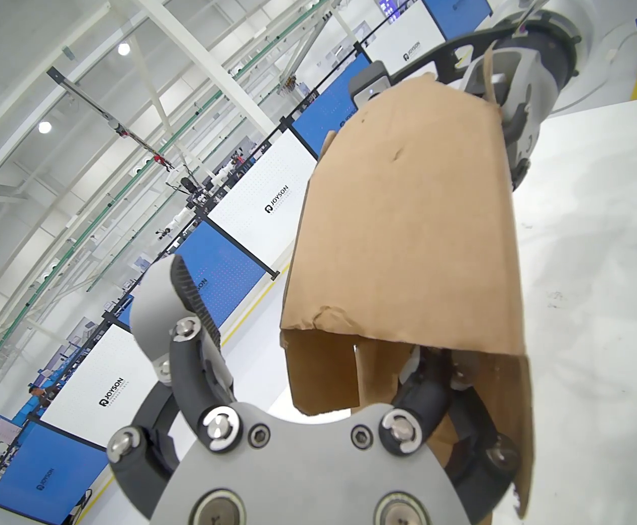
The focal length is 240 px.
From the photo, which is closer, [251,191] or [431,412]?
[431,412]

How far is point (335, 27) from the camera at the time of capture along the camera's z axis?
4.486 meters

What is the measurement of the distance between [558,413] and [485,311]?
26.9 centimetres

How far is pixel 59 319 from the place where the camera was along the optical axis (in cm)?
383.4

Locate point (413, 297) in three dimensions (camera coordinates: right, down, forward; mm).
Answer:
(30, 11, 76)

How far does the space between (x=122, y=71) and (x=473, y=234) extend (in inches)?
206.72

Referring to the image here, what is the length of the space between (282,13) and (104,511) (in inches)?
306.45

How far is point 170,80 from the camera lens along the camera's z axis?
12.444 ft

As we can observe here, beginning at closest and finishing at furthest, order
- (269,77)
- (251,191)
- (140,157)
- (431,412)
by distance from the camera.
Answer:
(431,412) → (251,191) → (140,157) → (269,77)

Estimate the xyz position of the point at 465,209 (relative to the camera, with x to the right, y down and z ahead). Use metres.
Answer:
(0.048, -0.017, 0.079)

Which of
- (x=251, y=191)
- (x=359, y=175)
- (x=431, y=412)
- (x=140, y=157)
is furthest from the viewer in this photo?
(x=140, y=157)

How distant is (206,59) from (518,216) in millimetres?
3332

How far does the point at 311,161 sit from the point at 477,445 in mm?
3146

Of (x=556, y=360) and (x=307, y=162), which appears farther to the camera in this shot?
(x=307, y=162)

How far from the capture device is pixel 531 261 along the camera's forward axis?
1.085ft

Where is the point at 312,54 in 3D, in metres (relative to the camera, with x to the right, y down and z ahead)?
(-0.106, -4.066, 4.623)

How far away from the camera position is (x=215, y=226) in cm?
255.4

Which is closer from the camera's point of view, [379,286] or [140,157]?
[379,286]

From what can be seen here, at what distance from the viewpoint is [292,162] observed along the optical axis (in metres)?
2.849

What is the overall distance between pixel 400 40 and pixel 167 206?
437.3 cm

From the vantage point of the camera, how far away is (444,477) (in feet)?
0.166

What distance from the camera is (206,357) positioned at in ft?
0.266

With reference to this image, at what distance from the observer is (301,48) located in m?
4.682
